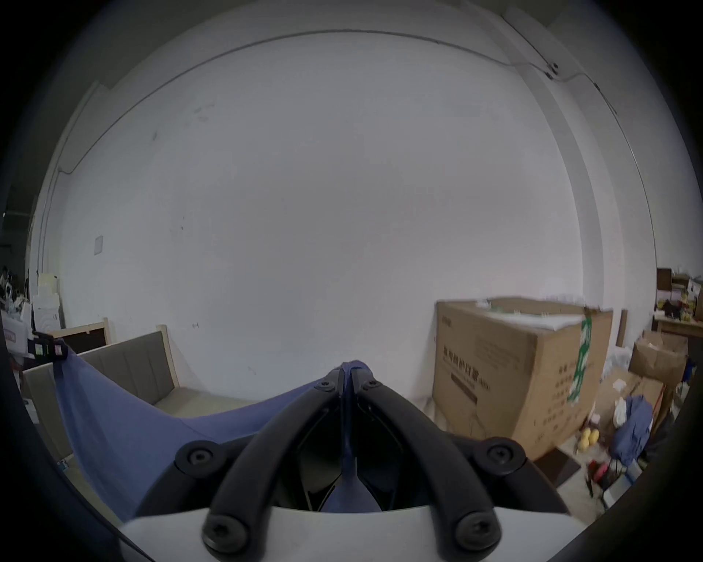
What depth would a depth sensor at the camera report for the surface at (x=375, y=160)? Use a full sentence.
In this image, the depth of the surface at (x=375, y=160) is roughly 91.1 centimetres.
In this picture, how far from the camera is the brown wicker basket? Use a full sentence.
I can't tell, because I don't see any brown wicker basket.
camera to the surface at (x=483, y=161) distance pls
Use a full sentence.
The estimated depth of the surface at (x=483, y=161) from the camera is 90.7 centimetres.
